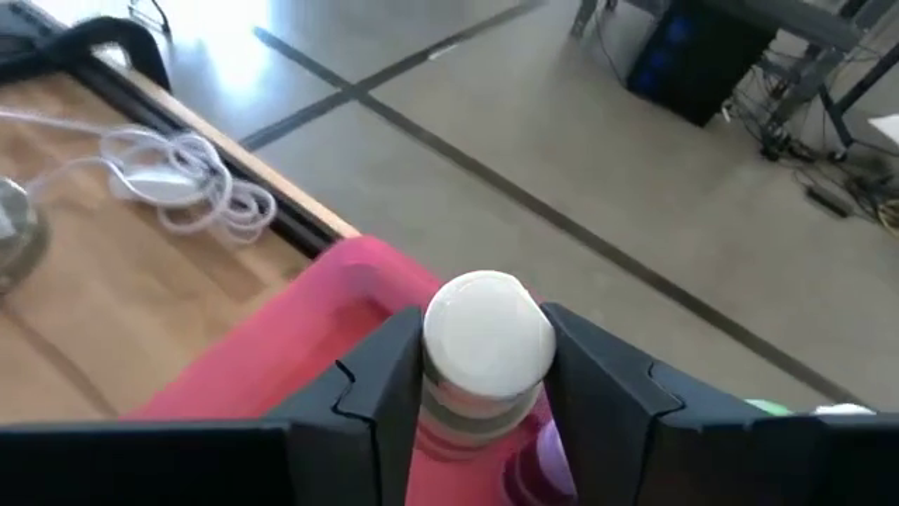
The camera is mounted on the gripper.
(1) Measure the width of the white cap at [488, 329] from the image.
Solution: Looks like 0.9 inches.
(2) Tell me the distance between the white cap at [488, 329] and the pink tray at [363, 281].
Solution: Approximately 7.8 inches.
(3) What's the camera depth reading for the pink tray at [363, 281]?
Solution: Its depth is about 10.9 inches.
